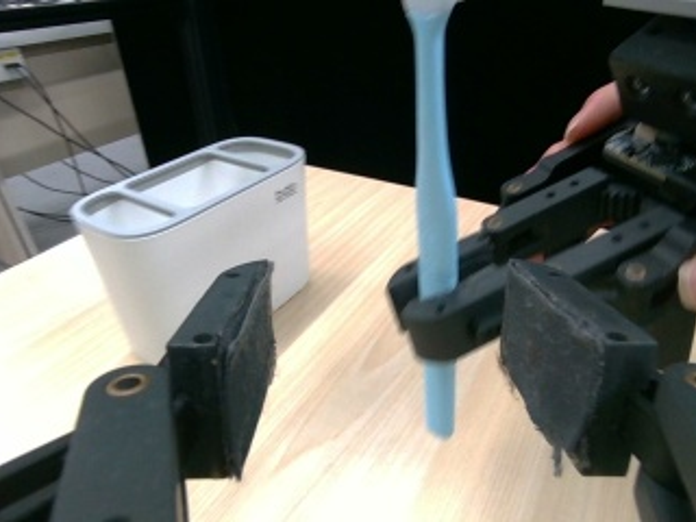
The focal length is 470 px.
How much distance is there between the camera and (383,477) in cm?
24.7

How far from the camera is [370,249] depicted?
430mm

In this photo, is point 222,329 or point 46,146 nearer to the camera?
point 222,329

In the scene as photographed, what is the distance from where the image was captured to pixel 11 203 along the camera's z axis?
1.425 meters

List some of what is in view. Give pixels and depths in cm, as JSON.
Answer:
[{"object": "toothbrush", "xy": [436, 218], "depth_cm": 13.4}, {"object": "white holder", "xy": [201, 233], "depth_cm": 26.8}]

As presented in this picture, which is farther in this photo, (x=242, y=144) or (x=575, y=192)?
(x=242, y=144)

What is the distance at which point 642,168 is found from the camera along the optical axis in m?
0.155

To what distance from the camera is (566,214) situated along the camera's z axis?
169mm

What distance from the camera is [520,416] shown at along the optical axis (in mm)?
276

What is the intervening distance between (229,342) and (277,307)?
29.1 cm

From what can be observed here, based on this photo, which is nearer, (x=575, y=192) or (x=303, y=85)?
(x=575, y=192)

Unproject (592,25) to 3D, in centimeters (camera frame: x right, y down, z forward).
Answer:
(38.5, -37.1, 73.4)

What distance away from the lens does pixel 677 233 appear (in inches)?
5.27

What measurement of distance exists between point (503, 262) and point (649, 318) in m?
0.048

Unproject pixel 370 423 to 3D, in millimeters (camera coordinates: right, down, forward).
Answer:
(13, 95, 276)

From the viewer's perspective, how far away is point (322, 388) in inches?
11.77

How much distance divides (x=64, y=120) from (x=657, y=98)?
1.653m

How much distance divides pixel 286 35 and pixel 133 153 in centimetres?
93.0
